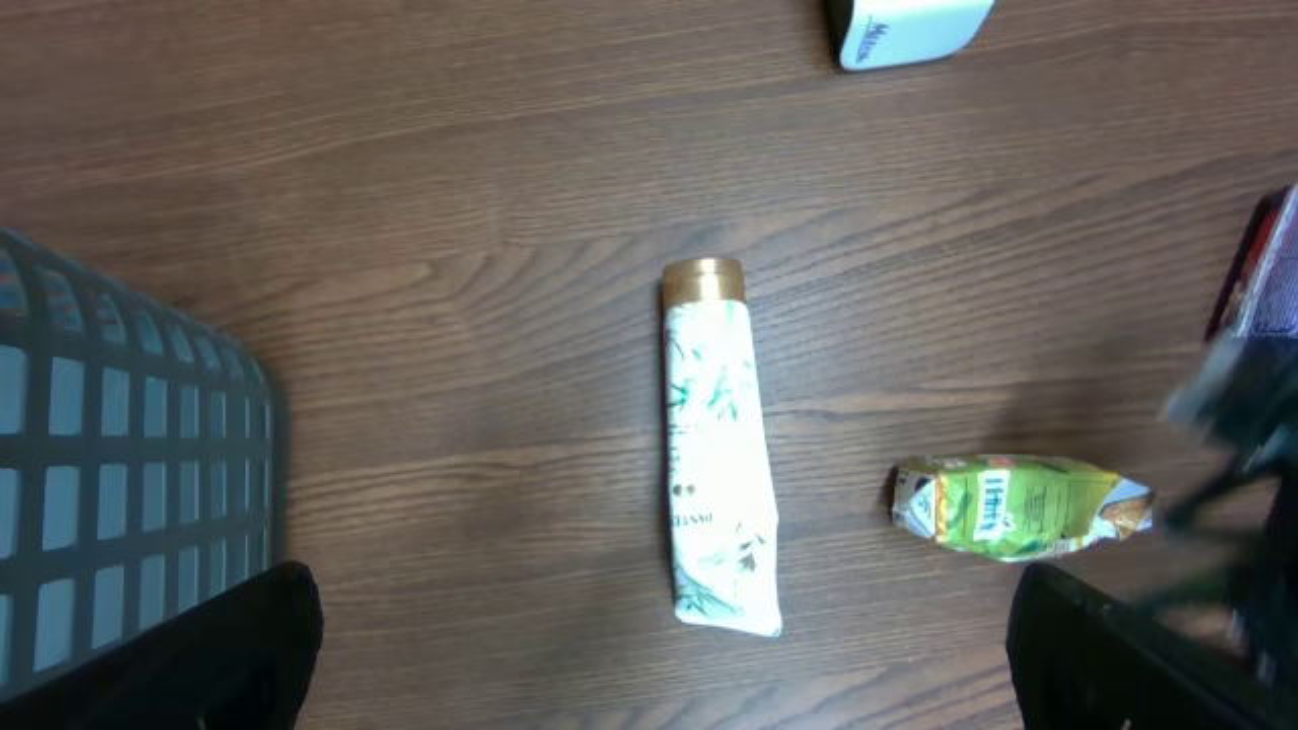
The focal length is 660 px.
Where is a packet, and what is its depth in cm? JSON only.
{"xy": [1006, 507], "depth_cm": 34.6}
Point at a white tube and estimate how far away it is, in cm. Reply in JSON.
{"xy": [718, 465], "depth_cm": 35.6}
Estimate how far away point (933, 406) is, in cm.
40.7
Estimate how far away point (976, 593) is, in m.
0.392
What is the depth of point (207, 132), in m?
0.419
